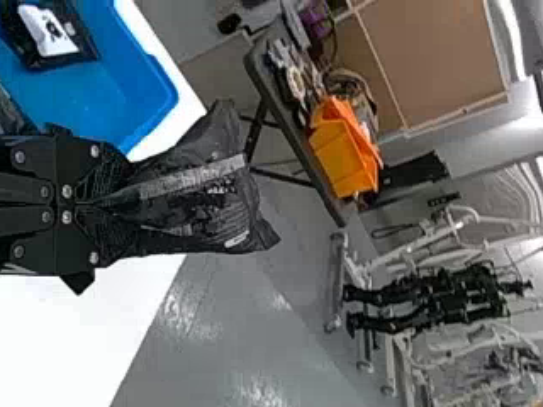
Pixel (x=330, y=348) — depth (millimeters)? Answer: Somewhere near 2774 mm.
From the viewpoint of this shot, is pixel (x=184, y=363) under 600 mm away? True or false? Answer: False.
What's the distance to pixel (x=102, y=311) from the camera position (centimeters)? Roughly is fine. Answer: I'd estimate 42 cm.
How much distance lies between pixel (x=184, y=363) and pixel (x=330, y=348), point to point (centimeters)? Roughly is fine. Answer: I'd say 153 cm.
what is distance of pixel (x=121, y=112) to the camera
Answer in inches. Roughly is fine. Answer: Roughly 21 in.
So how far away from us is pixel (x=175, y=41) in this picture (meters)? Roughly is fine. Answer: Roughly 2.26 m from the viewpoint.
